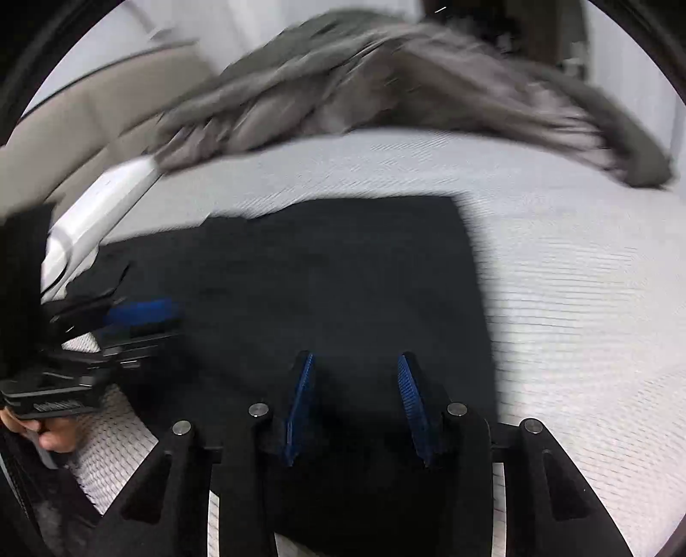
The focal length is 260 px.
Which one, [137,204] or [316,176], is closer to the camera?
[316,176]

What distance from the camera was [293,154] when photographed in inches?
20.57

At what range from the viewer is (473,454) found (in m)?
0.055

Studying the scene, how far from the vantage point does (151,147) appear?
55.0 cm

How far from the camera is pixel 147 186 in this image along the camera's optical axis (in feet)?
2.066

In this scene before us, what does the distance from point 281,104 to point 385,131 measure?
0.840 ft

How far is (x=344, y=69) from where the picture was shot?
42.0 centimetres

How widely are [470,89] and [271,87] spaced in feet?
1.442

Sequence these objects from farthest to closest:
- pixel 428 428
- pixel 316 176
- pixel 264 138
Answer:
pixel 264 138, pixel 316 176, pixel 428 428

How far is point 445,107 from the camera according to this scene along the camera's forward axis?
46.5 cm

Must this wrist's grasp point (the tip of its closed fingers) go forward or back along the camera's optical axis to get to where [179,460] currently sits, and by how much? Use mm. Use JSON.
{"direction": "back", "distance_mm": 81}

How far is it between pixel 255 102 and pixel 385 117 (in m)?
0.319

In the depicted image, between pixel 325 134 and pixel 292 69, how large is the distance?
19.6 cm

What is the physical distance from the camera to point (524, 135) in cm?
43.7

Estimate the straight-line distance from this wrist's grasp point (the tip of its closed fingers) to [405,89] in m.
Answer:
0.601

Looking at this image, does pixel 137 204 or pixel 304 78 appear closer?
pixel 304 78

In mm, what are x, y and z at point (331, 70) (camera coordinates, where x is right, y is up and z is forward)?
(-49, 484, 424)

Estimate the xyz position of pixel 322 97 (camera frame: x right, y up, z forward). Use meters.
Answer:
(-0.073, 0.450, 0.489)

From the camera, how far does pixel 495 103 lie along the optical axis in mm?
396

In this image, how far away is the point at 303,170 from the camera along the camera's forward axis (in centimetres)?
44.6

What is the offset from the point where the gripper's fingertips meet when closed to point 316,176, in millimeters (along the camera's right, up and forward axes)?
(-65, 232, 286)

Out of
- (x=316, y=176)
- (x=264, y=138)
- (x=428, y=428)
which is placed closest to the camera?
(x=428, y=428)

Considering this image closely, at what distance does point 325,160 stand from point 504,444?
19.98 inches

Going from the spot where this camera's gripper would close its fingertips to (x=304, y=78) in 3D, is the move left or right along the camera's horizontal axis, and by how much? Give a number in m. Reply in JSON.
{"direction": "left", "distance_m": 0.110}

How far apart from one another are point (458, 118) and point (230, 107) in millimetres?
549

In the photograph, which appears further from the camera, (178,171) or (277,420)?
(178,171)

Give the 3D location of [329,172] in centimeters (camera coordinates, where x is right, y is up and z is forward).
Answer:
(-4.2, 20.3, 41.8)
